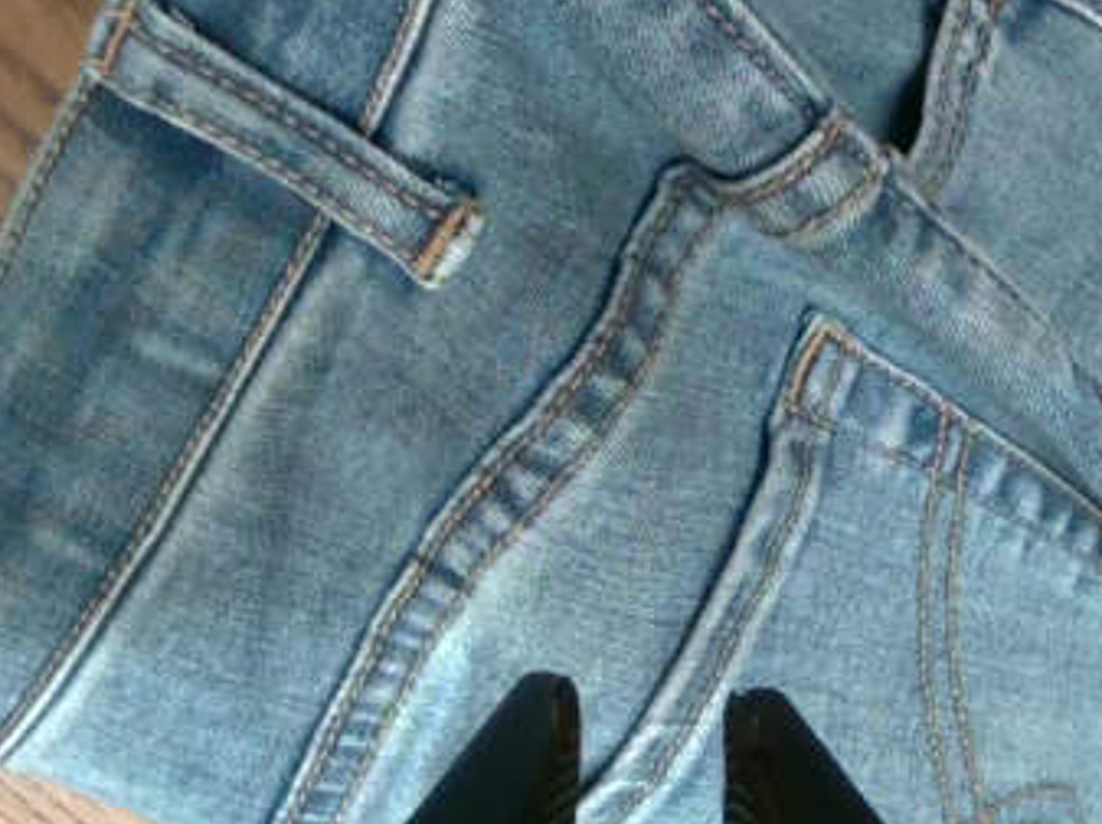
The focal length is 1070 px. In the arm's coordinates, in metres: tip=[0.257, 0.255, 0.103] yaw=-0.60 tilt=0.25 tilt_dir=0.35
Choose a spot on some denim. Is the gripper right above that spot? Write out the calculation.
Denim: at (737, 269)
Going straight down, the gripper lands at: (580, 435)
Offset right in the picture ≈ 0.027 m
Offset up in the picture ≈ 0.026 m
Picture right, in the arm's axes = (cos(yaw), sin(yaw)) = (cos(-0.60), sin(-0.60)) = (0.825, -0.565)
Picture up, in the arm's axes = (-sin(yaw), cos(yaw)) = (0.565, 0.825)
Move = offset right × picture right + offset up × picture up = 0.027 × (0.825, -0.565) + 0.026 × (0.565, 0.825) = (0.037, 0.006) m
Target = tip + move = (0.257, 0.255) + (0.037, 0.006) = (0.294, 0.261) m
Distance to move = √(0.037² + 0.006²) = 0.037 m
Lined up (within 0.02 m)? 0.037 ≥ 0.02, so no
